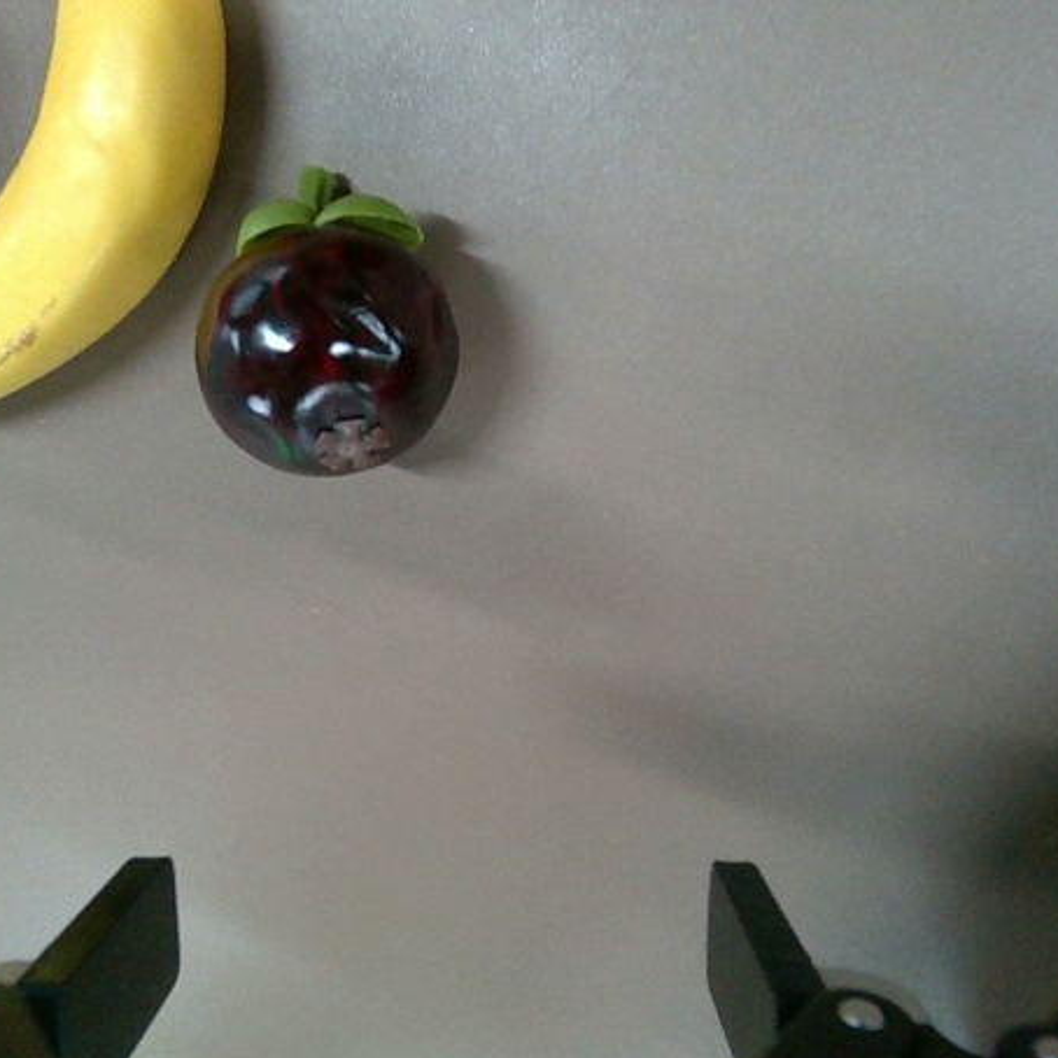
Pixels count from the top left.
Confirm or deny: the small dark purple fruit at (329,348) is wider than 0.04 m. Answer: Yes.
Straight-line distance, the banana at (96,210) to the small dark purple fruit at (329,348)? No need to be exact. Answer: About 0.07 m.
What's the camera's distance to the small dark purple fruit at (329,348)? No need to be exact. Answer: About 0.19 m.
